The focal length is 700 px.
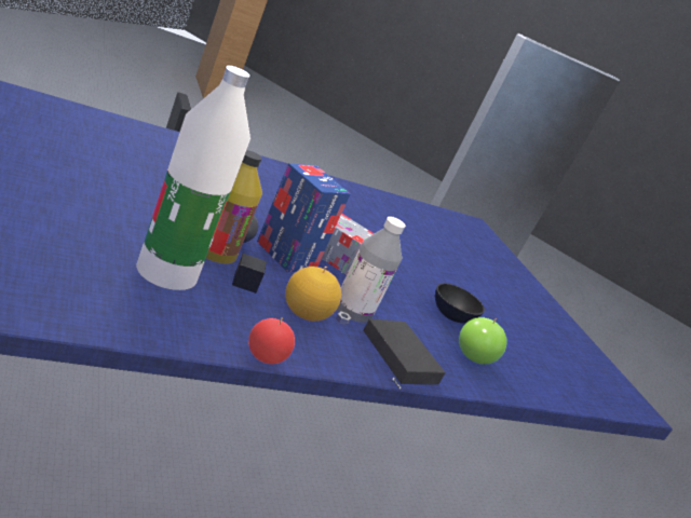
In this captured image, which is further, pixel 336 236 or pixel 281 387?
pixel 336 236

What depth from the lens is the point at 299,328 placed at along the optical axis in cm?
103.5

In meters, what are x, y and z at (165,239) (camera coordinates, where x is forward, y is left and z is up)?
(0.953, 0.242, 0.027)

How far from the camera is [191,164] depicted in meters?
0.907

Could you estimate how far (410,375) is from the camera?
1.011m

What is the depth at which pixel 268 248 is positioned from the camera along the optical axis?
1.201 metres

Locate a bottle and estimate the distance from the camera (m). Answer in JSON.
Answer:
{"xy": [238, 212], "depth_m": 1.068}

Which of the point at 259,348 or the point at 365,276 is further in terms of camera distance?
the point at 365,276

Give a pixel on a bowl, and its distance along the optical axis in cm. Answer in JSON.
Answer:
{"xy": [459, 301], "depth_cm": 131.3}

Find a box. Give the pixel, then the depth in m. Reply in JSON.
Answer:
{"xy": [302, 217], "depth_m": 1.139}

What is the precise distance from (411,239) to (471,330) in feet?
1.440

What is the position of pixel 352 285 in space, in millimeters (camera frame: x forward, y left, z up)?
(1104, -11, -41)

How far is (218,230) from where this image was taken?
108.0cm

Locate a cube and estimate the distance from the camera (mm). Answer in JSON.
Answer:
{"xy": [249, 273], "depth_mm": 1054}

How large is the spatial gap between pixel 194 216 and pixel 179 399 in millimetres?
995

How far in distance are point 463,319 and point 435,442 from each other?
3.166ft

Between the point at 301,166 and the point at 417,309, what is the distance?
0.324 metres

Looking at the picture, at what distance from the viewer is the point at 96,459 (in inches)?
60.79

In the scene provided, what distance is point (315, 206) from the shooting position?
1119mm

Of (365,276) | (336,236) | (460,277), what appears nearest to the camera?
(365,276)

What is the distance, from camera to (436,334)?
1197 millimetres
